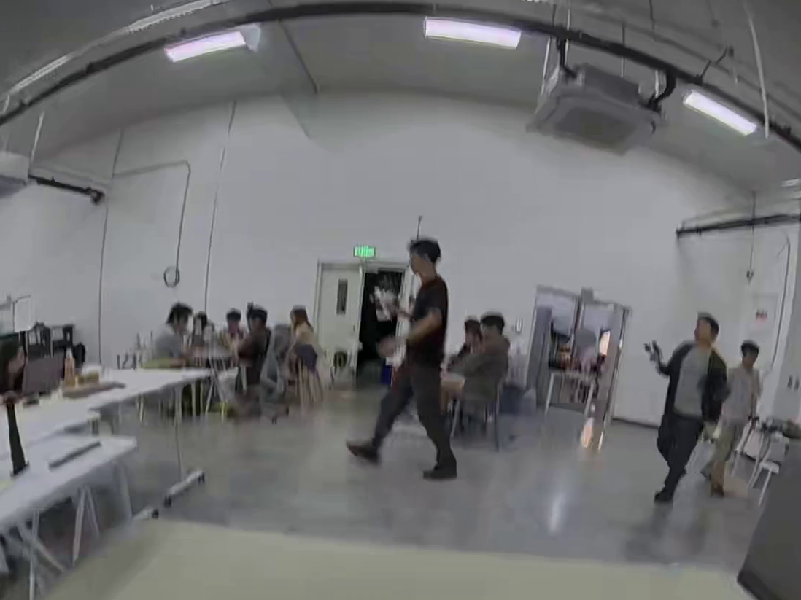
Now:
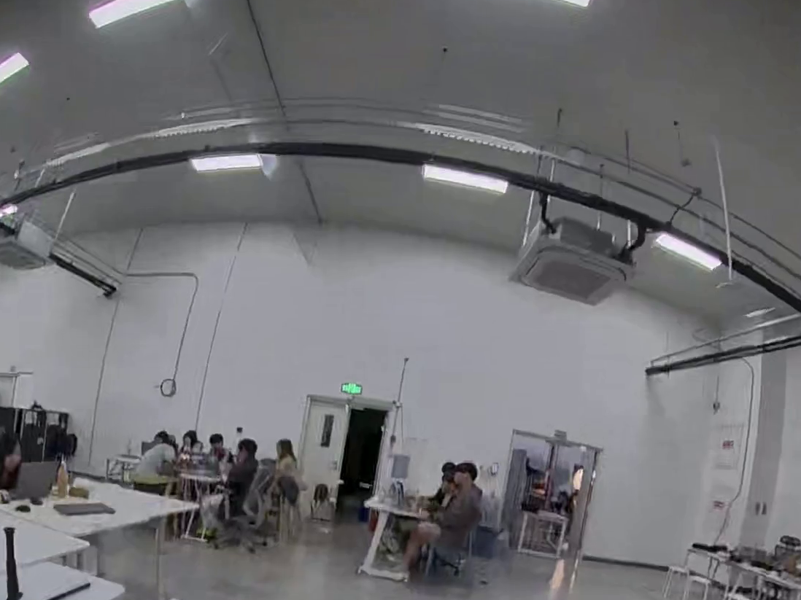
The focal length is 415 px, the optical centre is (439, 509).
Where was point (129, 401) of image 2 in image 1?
[133, 297]
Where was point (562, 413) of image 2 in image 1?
[588, 271]
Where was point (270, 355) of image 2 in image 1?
[275, 228]
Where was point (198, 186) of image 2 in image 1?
[177, 75]
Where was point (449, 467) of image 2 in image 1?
[472, 323]
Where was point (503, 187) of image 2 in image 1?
[515, 40]
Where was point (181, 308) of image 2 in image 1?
[175, 196]
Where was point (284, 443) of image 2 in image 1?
[298, 312]
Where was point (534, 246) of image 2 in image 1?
[552, 92]
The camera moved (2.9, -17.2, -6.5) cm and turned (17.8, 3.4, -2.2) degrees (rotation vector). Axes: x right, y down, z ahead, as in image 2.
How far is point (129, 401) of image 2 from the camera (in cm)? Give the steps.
Same point in image 1: (133, 297)
Lens distortion: too large to triangulate
Estimated depth ≈ 611.8 cm
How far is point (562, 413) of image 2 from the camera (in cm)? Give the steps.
Same point in image 1: (588, 271)
Lens distortion: too large to triangulate
Estimated depth ≈ 693.2 cm
